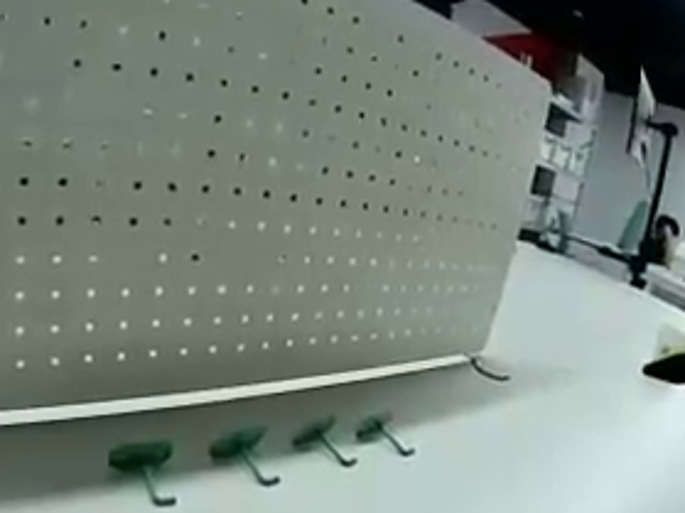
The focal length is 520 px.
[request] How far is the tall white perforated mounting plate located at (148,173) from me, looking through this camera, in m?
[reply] 0.332 m
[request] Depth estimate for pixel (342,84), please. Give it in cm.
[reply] 40.7 cm
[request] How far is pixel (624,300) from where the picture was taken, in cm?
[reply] 148.8 cm
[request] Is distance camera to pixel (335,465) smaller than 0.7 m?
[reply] yep
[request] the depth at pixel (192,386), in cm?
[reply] 40.6 cm
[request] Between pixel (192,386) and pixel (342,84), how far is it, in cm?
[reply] 27.6 cm
